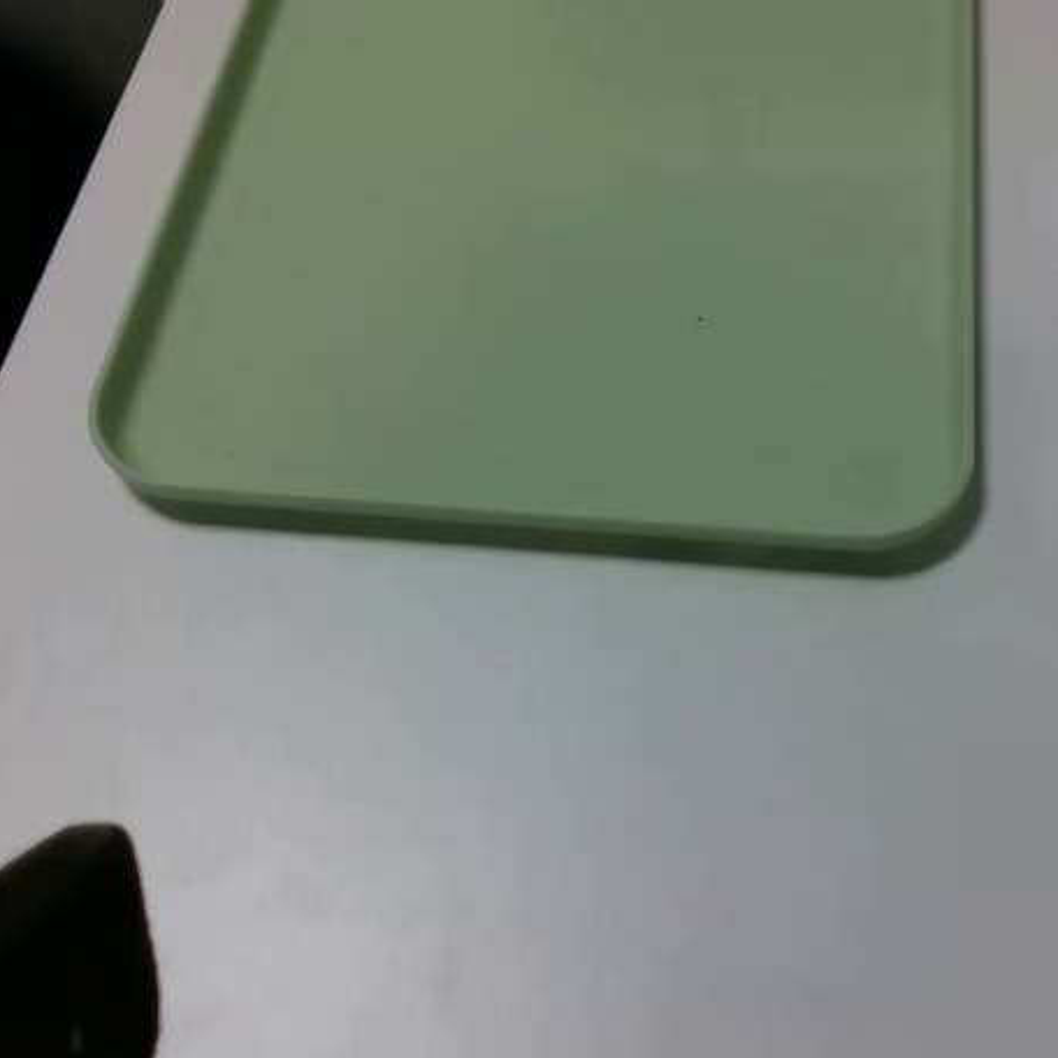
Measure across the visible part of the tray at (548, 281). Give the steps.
Physical size ≈ 26.4 cm
Edge pixels: (140, 286), (975, 286)
Apparent size = 975 − 140 = 835 px
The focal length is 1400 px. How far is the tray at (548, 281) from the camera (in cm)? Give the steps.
Distance from the camera = focal length × physical size ÷ apparent size = 1400 × 26.4 ÷ 835 = 44.3 cm
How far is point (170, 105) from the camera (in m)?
0.496
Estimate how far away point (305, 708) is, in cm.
38.2
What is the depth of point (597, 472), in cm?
41.8
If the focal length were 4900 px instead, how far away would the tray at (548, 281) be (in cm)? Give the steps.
Distance from the camera = focal length × physical size ÷ apparent size = 4900 × 26.4 ÷ 835 = 154.9 cm
